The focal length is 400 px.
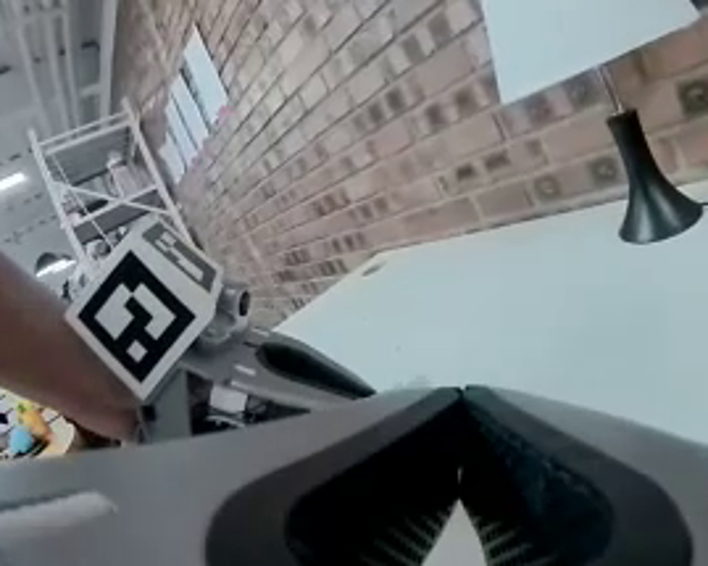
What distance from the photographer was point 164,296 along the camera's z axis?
0.695 ft

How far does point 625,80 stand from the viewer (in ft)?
1.209

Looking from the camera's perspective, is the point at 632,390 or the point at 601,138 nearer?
the point at 632,390

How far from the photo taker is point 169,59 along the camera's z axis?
1.461m

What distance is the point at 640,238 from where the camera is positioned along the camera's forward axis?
13.57 inches

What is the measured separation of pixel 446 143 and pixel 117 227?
8.018 ft

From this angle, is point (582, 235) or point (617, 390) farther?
point (582, 235)

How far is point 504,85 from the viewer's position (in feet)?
1.057

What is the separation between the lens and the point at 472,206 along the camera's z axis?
687 mm

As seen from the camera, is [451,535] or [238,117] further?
[238,117]

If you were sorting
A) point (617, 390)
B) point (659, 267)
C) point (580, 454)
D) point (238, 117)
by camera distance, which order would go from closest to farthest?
point (580, 454)
point (617, 390)
point (659, 267)
point (238, 117)

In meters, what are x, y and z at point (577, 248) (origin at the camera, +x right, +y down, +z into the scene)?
(0.263, -0.033, 0.422)

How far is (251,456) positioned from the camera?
8.0 cm

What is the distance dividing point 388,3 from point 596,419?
0.704m

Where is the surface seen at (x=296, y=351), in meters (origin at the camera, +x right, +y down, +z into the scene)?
(-0.042, 0.050, 0.301)

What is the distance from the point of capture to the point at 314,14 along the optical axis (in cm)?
72.0

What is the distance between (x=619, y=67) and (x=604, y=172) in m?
0.151

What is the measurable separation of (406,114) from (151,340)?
0.611 m

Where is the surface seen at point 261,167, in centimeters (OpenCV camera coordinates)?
(-30.2, -35.7, 125.6)

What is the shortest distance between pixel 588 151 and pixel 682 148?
0.132m

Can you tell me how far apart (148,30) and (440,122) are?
1.641 m

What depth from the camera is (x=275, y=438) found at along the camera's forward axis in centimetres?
8.7

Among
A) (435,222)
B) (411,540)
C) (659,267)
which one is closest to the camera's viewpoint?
(411,540)
